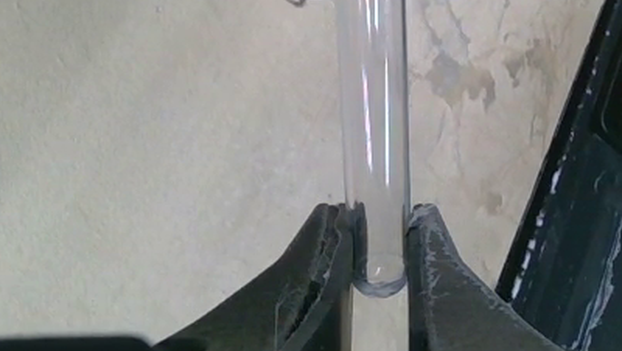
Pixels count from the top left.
What's farther from the viewpoint: point (543,250) or point (52,101)? -> point (543,250)
What's farther from the viewpoint: point (555,33) or point (97,66)? -> point (555,33)
What's farther from the viewpoint: point (160,247) or point (545,320)? -> point (545,320)
Compute the depth of point (221,348) in camera coordinates. -> approximately 0.075 m
Find the real distance, not the image one, between point (221,348) and point (545,320). -> approximately 0.335 m
How distant is point (160,247) from point (555,33)? -> approximately 0.268 m
How far is point (97,66) from point (543,250)? -> approximately 0.255 m
